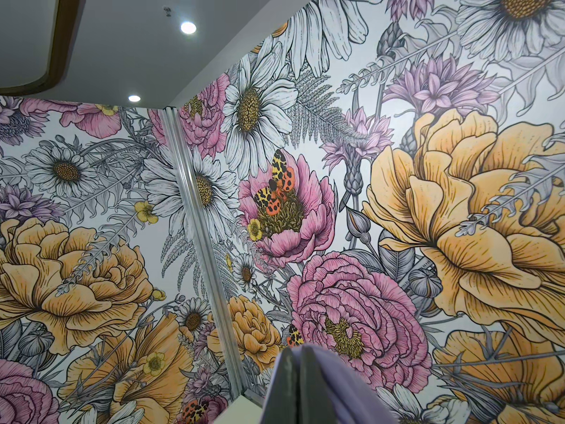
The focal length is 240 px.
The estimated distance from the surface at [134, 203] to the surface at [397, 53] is 72 cm.
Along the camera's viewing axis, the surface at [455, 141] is 33 cm out.
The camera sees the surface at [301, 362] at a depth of 8 cm.
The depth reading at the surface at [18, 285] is 54 cm.
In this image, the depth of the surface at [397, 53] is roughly 36 cm.
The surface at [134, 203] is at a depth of 71 cm.
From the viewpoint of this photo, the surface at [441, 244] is 36 cm away.
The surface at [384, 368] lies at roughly 47 cm from the camera.
